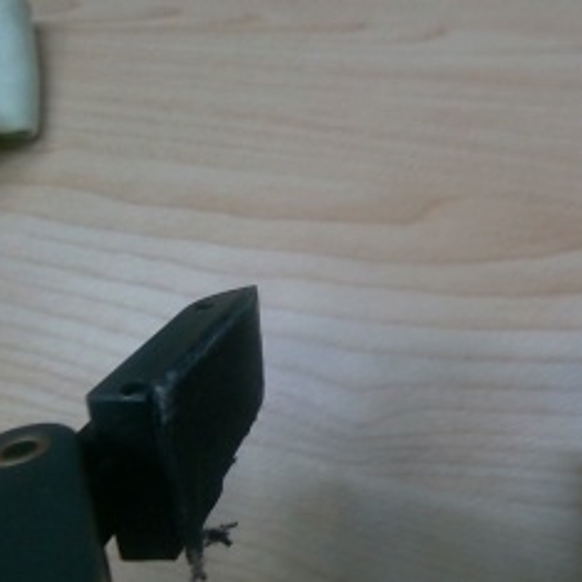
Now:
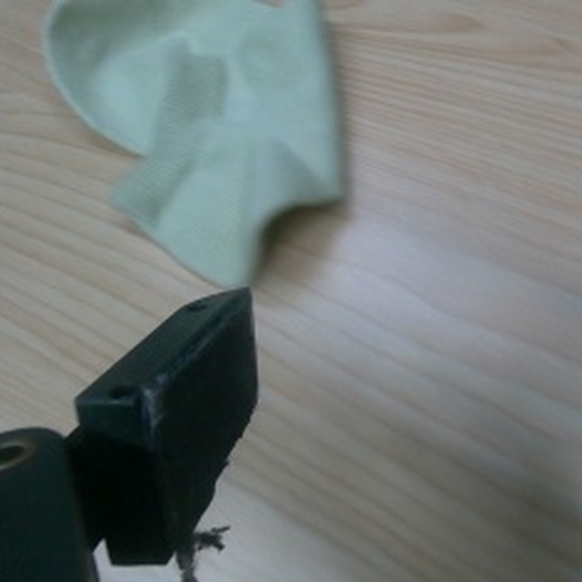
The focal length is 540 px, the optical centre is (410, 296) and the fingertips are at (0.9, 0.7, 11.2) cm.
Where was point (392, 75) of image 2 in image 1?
[101, 50]
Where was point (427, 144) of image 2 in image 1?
[129, 93]
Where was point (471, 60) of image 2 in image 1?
[172, 34]
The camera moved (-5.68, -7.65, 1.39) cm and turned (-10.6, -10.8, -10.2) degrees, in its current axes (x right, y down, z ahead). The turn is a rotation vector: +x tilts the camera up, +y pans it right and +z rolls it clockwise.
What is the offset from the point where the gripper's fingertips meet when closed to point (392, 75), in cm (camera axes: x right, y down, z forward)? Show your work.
Match in image 1: (101, 50)
Lens distortion: small
With the camera's turn undone = (101, 50) rotated by (10.6, 10.8, 10.2) degrees = (255, -102)
Shift in y = -102 - 75 = -177 px
Pixels from centre = -102 - 296 = -398 px
Depth = (focal length * move down - pixels from centre * move ahead) / shift = (540 * (-7.65) - (-398) * 1.39) / (-177) = (-4131 - (-553.22)) / (-177) = -3577.78 / (-177) = 20.2 cm
Right of the camera = (x - centre x) * depth / focal length = (392 - 410) * 20.2 / 540 = -0.7 cm
Down from the camera = (y - centre y) * depth / focal length = (75 - 296) * 20.2 / 540 = -8.3 cm
From the fingertips = (right, down, depth) - fingertips = (-0.7, -8.3, 20.2) - (0.9, 0.7, 11.2) = (-1.6, -9.0, 9.0) cm
Would closing now pinch that exact spot? no
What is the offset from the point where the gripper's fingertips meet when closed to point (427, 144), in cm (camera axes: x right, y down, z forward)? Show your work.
Match in image 1: (129, 93)
Lens distortion: small
With the camera's turn undone = (129, 93) rotated by (10.6, 10.8, 10.2) degrees = (276, -51)
Shift in y = -51 - 144 = -195 px
Pixels from centre = -51 - 296 = -347 px
Depth = (focal length * move down - pixels from centre * move ahead) / shift = (540 * (-7.65) - (-347) * 1.39) / (-195) = (-4131 - (-482.33)) / (-195) = -3648.67 / (-195) = 18.7 cm
Right of the camera = (x - centre x) * depth / focal length = (427 - 410) * 18.7 / 540 = 0.6 cm
Down from the camera = (y - centre y) * depth / focal length = (144 - 296) * 18.7 / 540 = -5.3 cm
From the fingertips = (right, down, depth) - fingertips = (0.6, -5.3, 18.7) - (0.9, 0.7, 11.2) = (-0.3, -6.0, 7.5) cm
Would closing now pinch that exact spot? no
